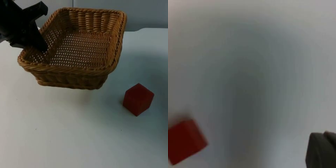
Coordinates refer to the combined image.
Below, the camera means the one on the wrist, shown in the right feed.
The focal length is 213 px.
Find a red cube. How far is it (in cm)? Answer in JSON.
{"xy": [181, 141], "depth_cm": 31.0}
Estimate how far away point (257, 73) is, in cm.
37.4
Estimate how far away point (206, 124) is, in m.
0.365
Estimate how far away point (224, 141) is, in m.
0.359
